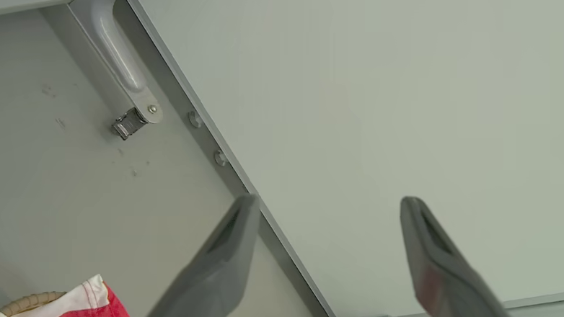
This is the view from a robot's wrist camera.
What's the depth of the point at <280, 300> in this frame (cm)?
88.5 cm
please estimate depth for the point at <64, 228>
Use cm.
51.1 cm
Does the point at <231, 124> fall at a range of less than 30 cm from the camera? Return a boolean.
False
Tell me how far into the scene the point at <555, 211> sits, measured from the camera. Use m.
0.611 m
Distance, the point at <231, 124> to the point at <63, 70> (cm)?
28.5 cm
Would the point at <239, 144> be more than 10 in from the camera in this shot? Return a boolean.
True
